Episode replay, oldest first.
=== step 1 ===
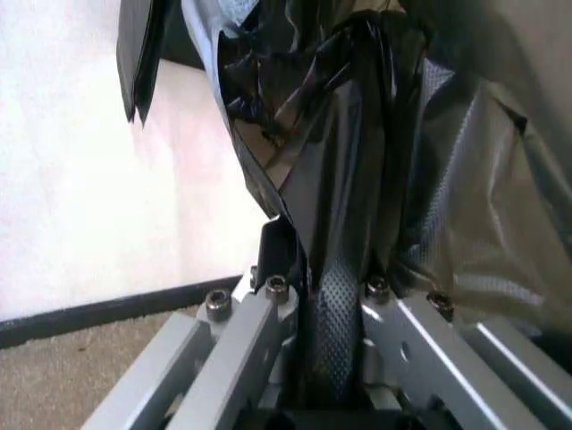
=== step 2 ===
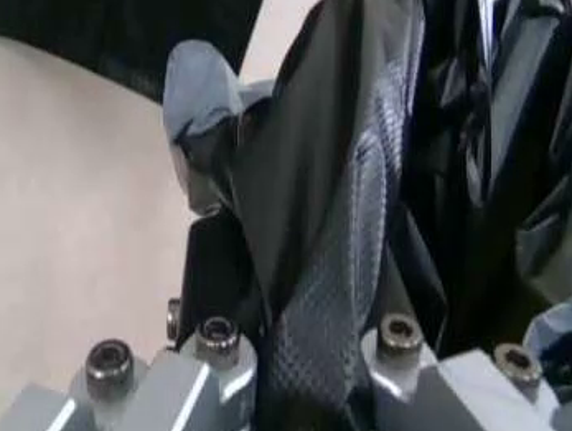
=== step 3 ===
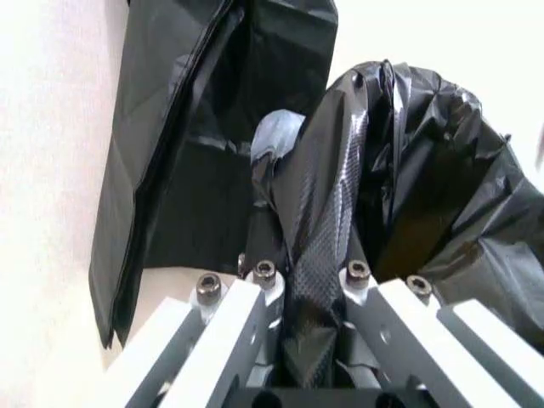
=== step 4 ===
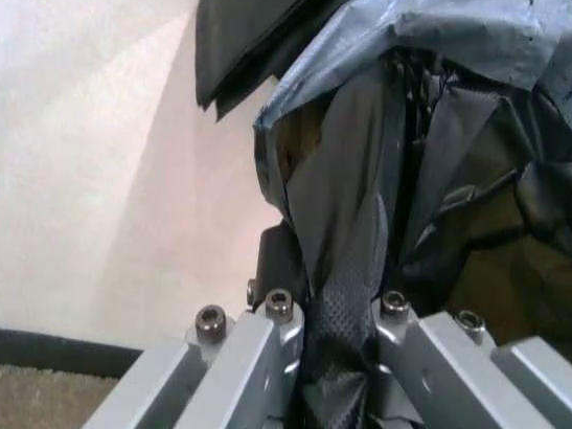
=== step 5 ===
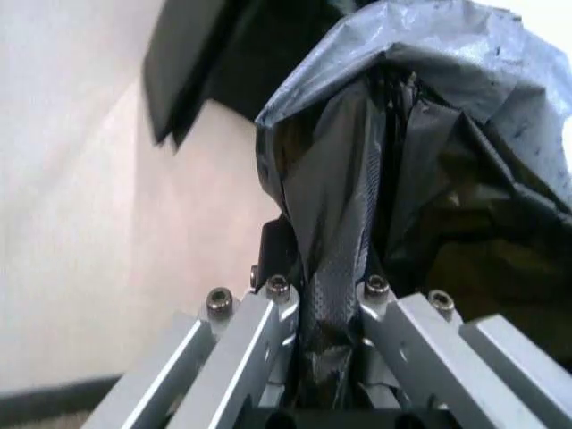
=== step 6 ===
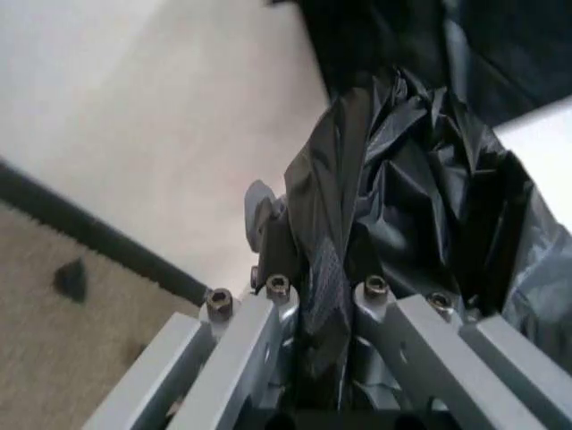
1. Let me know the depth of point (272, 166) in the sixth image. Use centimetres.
approx. 38.1 cm
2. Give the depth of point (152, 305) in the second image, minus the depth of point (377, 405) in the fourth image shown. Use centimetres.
38.5 cm
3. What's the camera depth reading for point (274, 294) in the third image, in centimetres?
approx. 9.0 cm
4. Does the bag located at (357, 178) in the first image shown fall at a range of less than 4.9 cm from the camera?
no
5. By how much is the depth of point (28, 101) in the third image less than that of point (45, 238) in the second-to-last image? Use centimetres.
7.3 cm
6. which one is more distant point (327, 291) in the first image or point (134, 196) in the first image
point (134, 196) in the first image
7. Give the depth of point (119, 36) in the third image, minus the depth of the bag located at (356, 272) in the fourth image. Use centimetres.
14.4 cm
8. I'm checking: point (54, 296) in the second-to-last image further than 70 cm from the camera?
no
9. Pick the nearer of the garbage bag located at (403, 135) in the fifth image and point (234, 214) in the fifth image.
the garbage bag located at (403, 135) in the fifth image
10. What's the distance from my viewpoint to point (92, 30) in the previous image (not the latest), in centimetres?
approx. 22.5 cm
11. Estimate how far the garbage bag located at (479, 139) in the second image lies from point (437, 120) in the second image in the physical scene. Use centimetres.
approx. 1.3 cm
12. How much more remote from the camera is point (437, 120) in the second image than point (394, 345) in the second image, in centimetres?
approx. 4.9 cm
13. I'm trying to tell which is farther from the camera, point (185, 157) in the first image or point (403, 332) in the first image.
point (185, 157) in the first image
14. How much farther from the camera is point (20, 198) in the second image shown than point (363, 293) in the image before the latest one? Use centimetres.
26.5 cm
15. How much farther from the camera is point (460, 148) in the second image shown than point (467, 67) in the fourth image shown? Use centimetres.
2.1 cm
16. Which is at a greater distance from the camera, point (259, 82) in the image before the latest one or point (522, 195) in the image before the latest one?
point (259, 82) in the image before the latest one
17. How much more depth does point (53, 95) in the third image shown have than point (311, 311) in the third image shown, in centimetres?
approx. 13.4 cm
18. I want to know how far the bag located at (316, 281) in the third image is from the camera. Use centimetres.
approx. 9.3 cm
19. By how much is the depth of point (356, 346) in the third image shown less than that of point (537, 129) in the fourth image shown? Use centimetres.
3.7 cm
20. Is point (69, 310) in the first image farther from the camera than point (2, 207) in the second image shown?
yes
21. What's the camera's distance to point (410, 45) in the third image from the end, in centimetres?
approx. 12.6 cm
